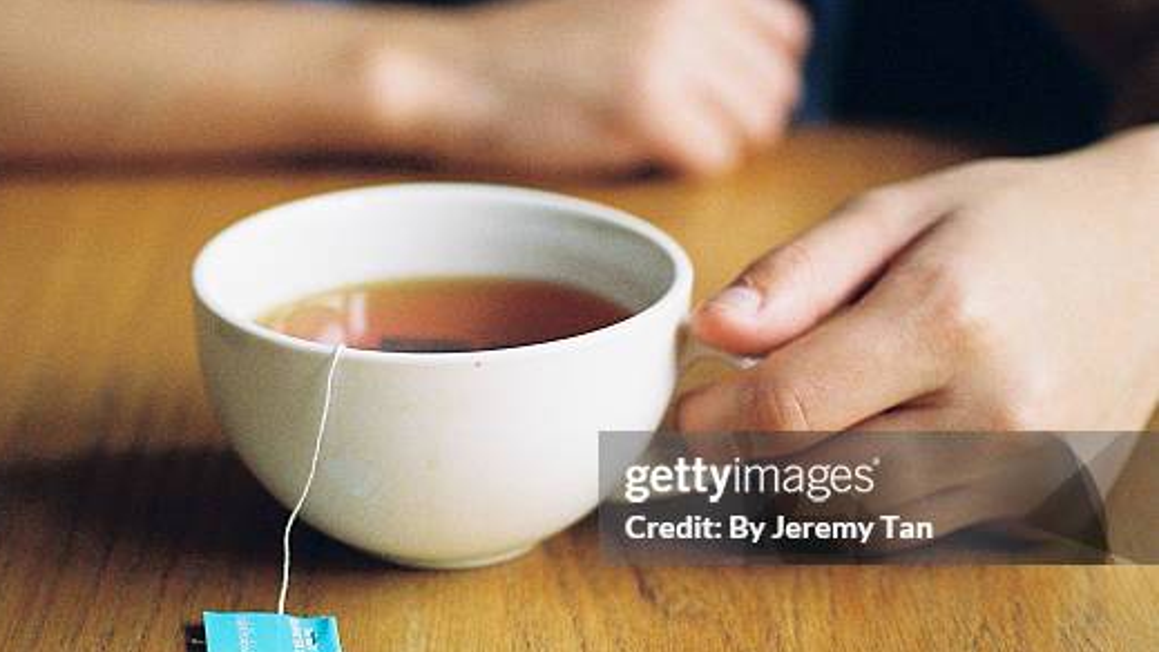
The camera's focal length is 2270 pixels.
Input: Depth of the cup rim located at (454, 190) from the viewer? Answer in a sentence.
Output: In camera coordinates, the cup rim located at (454, 190) has a depth of 53.3 centimetres.
Input: If you stretched a string from the white ceramic cup located at (438, 407) straight to the tea bag string located at (309, 476), how long would it be? Answer in a sentence.
Output: As the crow flies, the white ceramic cup located at (438, 407) to the tea bag string located at (309, 476) is 3.4 centimetres.
Input: How broad is the white ceramic cup located at (438, 407)? Answer in a sentence.
Output: The white ceramic cup located at (438, 407) measures 9.8 centimetres across.
Input: Figure out the length of the cup rim located at (454, 190). Answer in a sentence.
Output: Measured along its longest side, the cup rim located at (454, 190) is about 10.9 centimetres.
